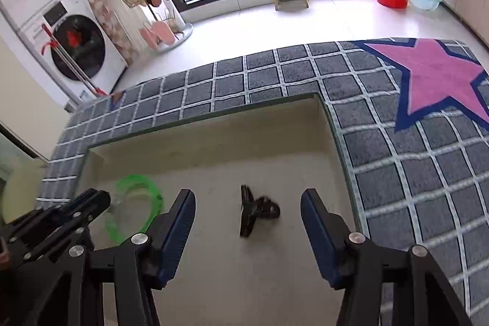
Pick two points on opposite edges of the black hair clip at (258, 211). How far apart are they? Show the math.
Actual size ~ 3.1 cm
Endpoints: (241, 211), (280, 212)
Apparent size = sqrt((280 - 241)**2 + (212 - 211)**2) = 39 px
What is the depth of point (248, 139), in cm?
21.6
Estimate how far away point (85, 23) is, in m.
1.183
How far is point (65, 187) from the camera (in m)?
0.274
